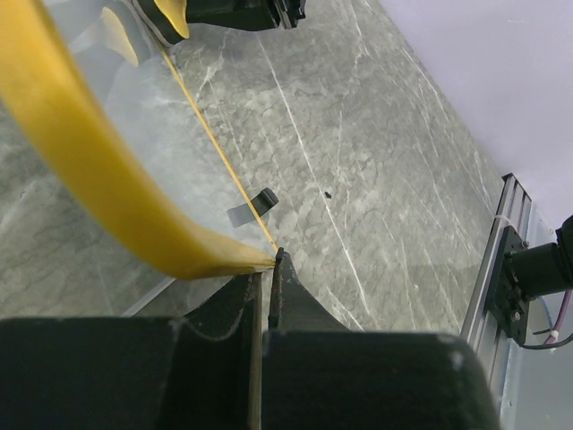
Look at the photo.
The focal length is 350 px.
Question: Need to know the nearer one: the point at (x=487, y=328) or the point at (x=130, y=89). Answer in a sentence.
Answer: The point at (x=130, y=89) is nearer the lens.

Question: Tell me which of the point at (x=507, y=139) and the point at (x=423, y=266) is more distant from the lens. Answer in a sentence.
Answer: That would be the point at (x=507, y=139).

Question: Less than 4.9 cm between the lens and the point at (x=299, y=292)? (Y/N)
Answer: N

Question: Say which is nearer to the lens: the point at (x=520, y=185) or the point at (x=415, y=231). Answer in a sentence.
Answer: It looks like the point at (x=415, y=231) is nearer.

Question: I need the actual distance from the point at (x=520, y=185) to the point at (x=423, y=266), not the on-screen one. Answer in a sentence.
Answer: The distance is about 47 cm.

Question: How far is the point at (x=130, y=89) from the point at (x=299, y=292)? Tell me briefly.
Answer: Around 20 cm, point to point.

